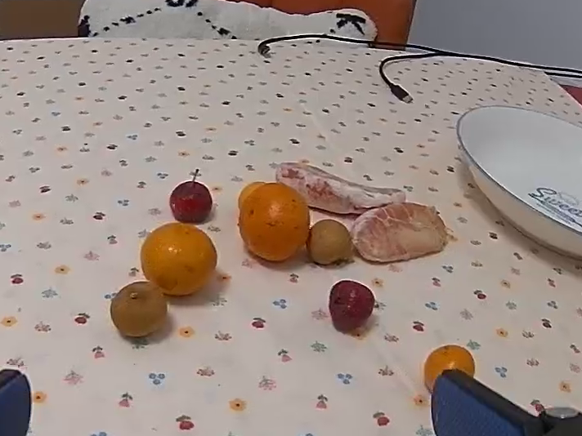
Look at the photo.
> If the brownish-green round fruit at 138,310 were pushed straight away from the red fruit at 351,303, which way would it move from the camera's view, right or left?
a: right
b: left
b
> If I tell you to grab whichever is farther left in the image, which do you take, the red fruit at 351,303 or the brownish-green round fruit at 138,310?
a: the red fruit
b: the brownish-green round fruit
b
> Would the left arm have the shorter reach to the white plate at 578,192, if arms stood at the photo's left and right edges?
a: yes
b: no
b
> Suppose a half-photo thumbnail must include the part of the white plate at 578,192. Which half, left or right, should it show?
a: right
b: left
a
